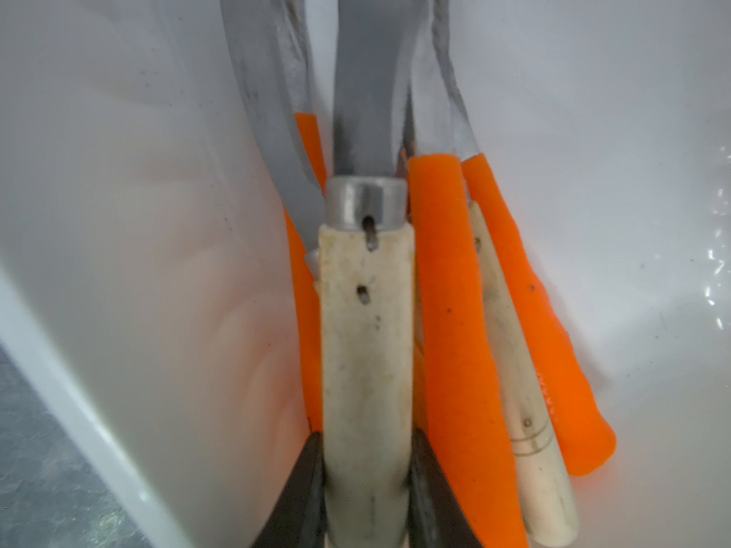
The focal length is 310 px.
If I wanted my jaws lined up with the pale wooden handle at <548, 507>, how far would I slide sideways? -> 6.7 cm right.
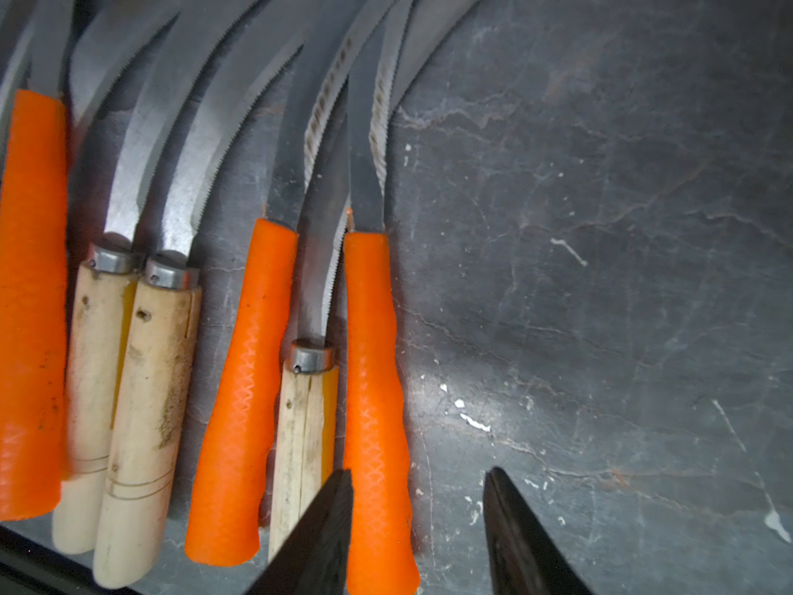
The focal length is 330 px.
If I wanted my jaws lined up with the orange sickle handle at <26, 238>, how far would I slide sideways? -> 13.9 cm left.
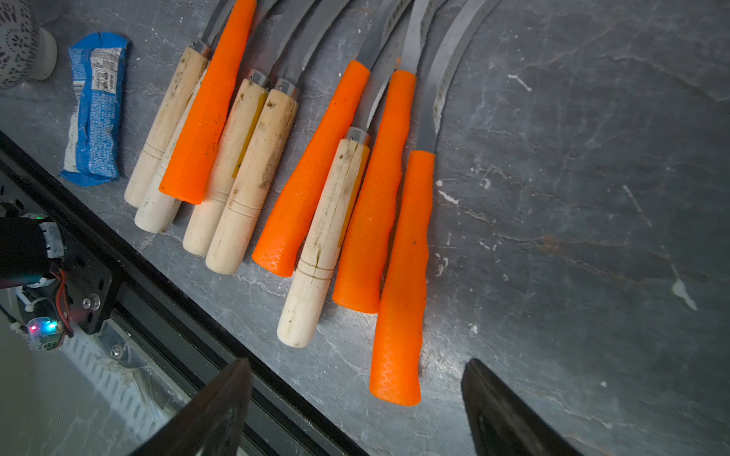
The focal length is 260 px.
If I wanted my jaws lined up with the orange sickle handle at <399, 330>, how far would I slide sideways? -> 2.4 cm right.
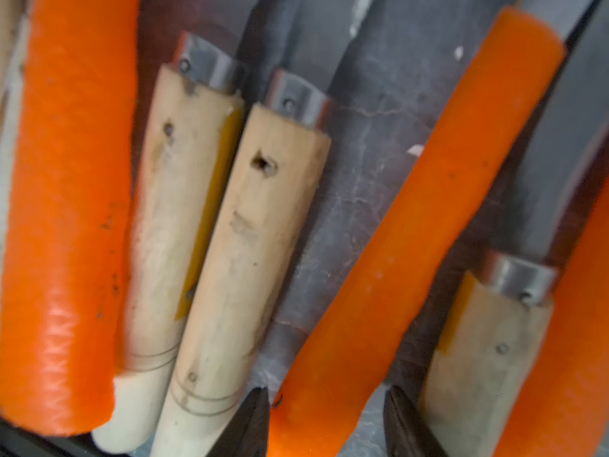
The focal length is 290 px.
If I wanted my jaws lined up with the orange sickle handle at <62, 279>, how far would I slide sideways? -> 6.2 cm left.
